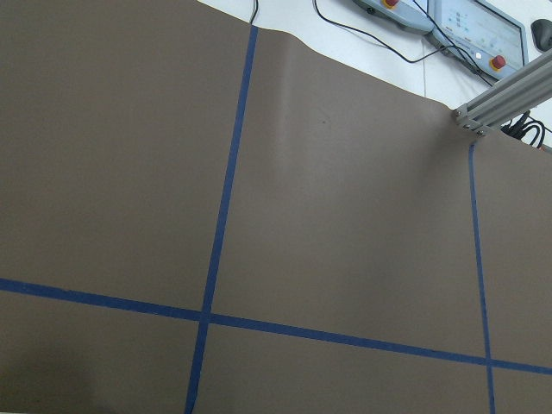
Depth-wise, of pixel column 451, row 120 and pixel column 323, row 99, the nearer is pixel column 323, row 99.
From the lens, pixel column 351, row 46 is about 78.8 cm away.
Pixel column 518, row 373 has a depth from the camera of 56.6 cm.
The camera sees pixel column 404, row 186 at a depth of 58.3 cm.
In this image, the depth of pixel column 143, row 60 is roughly 47.3 cm.
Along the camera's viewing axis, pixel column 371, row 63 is 79.7 cm out.
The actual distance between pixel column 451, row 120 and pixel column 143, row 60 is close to 49.2 cm.
